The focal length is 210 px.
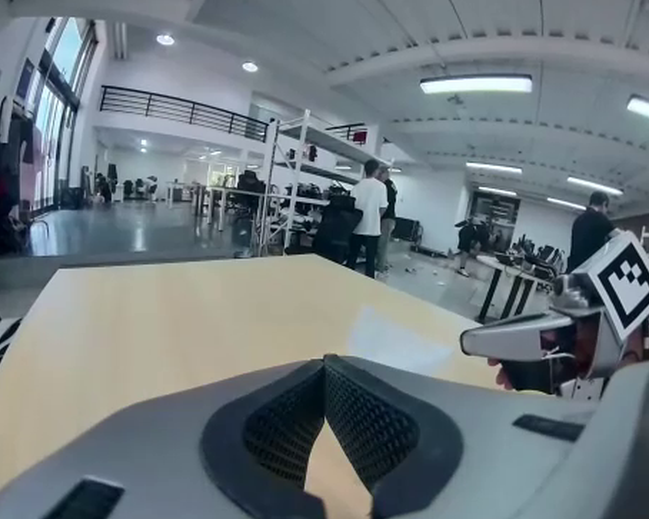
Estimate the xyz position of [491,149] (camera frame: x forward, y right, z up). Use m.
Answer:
(3.456, 3.363, 2.203)

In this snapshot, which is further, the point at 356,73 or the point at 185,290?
the point at 356,73

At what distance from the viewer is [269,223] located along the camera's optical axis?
2.61 m

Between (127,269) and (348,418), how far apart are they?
2.298 ft

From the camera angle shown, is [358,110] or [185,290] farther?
[358,110]

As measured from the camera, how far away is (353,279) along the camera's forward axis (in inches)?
31.36

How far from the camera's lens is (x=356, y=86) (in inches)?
100.37

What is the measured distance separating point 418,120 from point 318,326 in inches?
162.70

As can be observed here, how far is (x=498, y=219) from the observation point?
4767 mm

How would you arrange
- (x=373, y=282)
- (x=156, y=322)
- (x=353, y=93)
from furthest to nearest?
(x=353, y=93), (x=373, y=282), (x=156, y=322)

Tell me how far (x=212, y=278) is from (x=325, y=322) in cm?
35.1

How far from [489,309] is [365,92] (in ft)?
11.68

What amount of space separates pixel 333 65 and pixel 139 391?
3232 millimetres

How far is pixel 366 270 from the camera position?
2.63 m

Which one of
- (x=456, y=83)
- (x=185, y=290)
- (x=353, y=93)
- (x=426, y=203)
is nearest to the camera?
(x=185, y=290)

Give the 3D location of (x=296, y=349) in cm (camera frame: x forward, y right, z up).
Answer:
(36.5, -4.9, -16.1)

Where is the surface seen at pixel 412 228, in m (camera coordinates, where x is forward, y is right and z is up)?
(5.271, 2.246, 0.801)

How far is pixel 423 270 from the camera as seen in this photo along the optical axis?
13.065 feet

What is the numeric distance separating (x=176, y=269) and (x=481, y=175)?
660.3 cm

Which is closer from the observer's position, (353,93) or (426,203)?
(353,93)

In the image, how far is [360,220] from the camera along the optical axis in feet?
7.94

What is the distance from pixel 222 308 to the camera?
0.44m

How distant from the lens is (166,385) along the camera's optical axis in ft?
0.73
